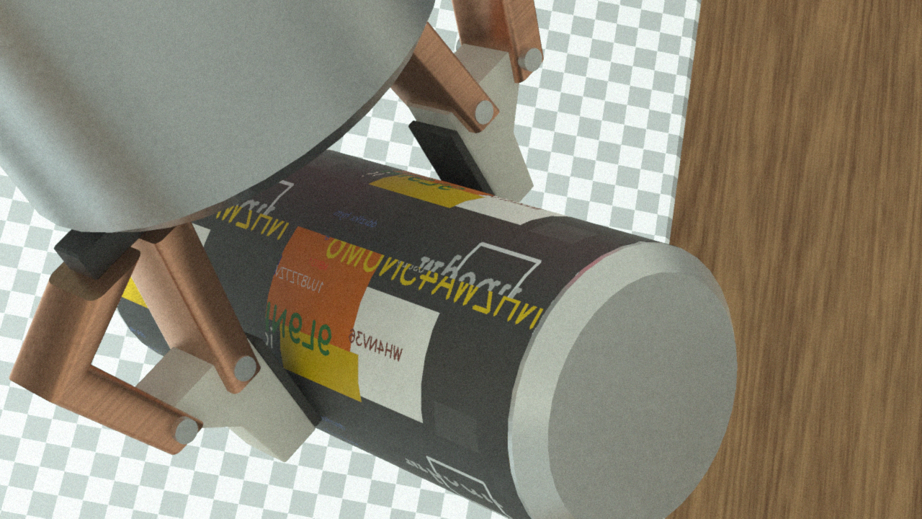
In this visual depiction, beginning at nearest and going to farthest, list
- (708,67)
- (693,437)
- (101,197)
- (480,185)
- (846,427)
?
1. (101,197)
2. (693,437)
3. (480,185)
4. (846,427)
5. (708,67)

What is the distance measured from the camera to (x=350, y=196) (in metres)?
0.333

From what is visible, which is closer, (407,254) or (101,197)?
(101,197)

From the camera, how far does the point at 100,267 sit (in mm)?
297

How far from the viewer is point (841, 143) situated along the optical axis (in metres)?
1.494

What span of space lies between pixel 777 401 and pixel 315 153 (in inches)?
45.66

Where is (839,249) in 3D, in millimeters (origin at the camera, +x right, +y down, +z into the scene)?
(305, -8, 1457)

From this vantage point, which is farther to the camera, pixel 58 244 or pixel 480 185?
pixel 480 185

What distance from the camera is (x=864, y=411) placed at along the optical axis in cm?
140.5

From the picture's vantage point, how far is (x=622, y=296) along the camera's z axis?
0.289 meters

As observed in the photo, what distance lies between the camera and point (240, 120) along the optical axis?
270 millimetres

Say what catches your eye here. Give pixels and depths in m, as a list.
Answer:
- can [480, 337]: 0.291 m

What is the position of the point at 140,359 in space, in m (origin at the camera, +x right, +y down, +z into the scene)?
(-0.115, 0.036, 0.645)

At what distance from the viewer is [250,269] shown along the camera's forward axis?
1.108 feet

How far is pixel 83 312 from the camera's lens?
0.294 meters

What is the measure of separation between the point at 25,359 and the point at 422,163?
391mm

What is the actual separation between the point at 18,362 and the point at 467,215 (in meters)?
0.080

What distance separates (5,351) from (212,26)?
1.331 feet
